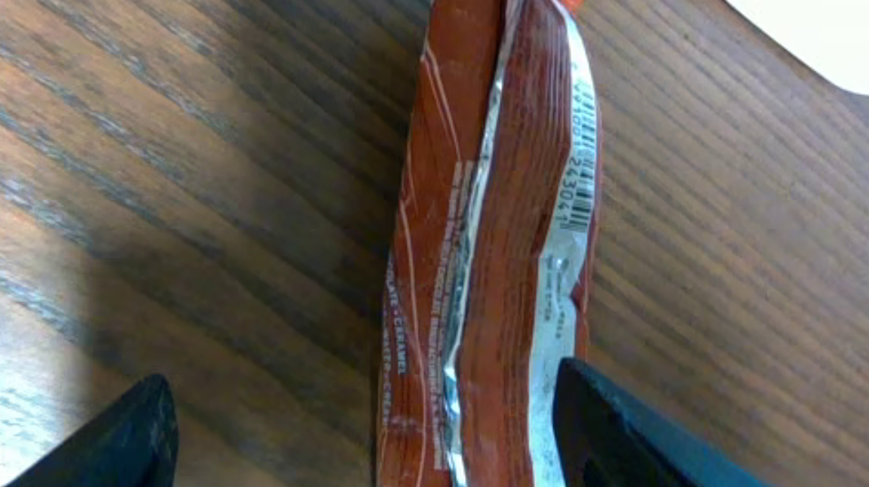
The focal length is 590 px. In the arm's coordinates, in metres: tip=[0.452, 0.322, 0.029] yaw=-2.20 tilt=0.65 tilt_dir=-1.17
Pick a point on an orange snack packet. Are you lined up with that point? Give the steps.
Orange snack packet: at (489, 268)
Going straight down, the gripper lands at: (294, 386)
Offset right in the picture ≈ 0.024 m
Offset up in the picture ≈ 0.025 m
Picture right, in the arm's axes = (cos(yaw), sin(yaw)) = (cos(-2.20), sin(-2.20)) = (-0.589, -0.808)
Picture up, in the arm's axes = (-sin(yaw), cos(yaw)) = (0.808, -0.589)
Move = offset right * picture right + offset up * picture up = 0.024 * (-0.589, -0.808) + 0.025 * (0.808, -0.589) = (0.006, -0.034) m
New position = tip + move = (0.452, 0.322) + (0.006, -0.034) = (0.458, 0.288) m
Distance to move = sqrt(0.006^2 + (-0.034)^2) = 0.035 m
Lined up (within 0.02 m)? 0.035 >= 0.02, so no
